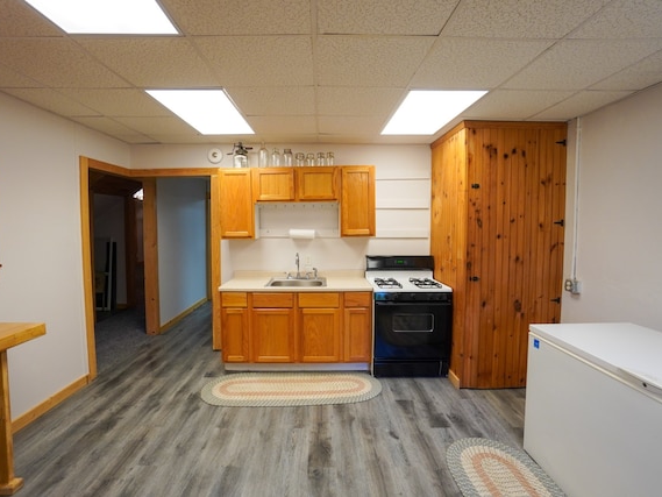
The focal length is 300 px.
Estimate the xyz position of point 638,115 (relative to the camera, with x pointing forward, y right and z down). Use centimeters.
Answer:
(219, 216, -94)

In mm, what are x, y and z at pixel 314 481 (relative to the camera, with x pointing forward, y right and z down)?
(1800, -102, 1393)

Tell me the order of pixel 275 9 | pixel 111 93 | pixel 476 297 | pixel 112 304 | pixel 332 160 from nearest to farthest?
pixel 275 9 → pixel 111 93 → pixel 476 297 → pixel 332 160 → pixel 112 304

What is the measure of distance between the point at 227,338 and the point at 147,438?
1.07 meters

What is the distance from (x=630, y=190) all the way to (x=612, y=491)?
193 cm

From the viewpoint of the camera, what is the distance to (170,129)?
298cm

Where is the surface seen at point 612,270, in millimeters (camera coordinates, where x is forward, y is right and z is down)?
(2368, 2144, 168)

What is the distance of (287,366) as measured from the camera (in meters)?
3.15

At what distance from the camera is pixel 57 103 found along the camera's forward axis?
7.50ft

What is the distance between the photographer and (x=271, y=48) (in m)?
1.63

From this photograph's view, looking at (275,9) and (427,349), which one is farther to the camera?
(427,349)

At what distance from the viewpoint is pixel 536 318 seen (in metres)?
2.86

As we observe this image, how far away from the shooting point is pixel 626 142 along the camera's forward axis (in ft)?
7.43

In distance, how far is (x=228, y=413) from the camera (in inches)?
96.3

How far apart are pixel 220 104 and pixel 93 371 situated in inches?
112

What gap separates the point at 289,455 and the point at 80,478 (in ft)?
4.09

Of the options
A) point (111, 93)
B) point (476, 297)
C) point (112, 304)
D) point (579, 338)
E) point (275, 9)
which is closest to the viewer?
point (275, 9)

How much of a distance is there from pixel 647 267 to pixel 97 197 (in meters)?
7.10

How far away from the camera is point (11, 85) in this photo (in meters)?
1.99

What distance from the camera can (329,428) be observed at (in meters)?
2.27

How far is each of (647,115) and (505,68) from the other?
3.75 ft

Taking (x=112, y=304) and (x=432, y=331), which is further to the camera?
(x=112, y=304)

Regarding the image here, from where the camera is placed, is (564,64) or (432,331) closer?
(564,64)
